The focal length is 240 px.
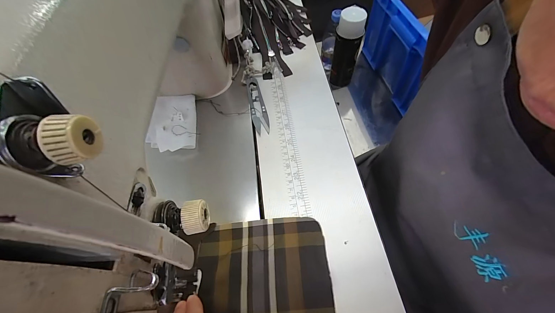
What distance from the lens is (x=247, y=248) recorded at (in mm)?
247

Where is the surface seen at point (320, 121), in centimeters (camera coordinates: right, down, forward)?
(6.0, -4.9, 32.9)

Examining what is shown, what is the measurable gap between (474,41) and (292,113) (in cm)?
20.4

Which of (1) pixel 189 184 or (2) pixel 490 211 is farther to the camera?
(1) pixel 189 184

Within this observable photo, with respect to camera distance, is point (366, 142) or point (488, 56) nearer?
point (488, 56)

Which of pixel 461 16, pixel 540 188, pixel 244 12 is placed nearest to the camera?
pixel 540 188

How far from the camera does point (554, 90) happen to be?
6.6cm

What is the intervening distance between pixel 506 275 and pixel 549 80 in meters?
0.157

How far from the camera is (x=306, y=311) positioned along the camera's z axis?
220 millimetres

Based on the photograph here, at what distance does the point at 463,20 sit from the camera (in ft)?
0.695

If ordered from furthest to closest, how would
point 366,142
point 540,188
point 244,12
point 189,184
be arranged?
point 366,142 > point 244,12 > point 189,184 > point 540,188

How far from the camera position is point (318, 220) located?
262 millimetres

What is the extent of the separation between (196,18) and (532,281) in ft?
1.263

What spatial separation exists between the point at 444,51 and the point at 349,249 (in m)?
0.220

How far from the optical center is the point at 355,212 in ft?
0.864

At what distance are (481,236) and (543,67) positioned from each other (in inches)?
6.15

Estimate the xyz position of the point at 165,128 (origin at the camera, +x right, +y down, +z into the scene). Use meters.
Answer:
(-0.151, -0.038, 0.321)

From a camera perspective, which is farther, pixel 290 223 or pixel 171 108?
pixel 171 108

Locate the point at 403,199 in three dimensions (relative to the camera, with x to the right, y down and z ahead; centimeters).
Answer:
(12.9, 4.4, 24.2)

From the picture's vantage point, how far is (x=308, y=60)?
1.302ft

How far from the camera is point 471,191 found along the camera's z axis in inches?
7.45

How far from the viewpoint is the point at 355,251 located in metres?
0.244

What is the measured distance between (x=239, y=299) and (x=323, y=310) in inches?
3.13
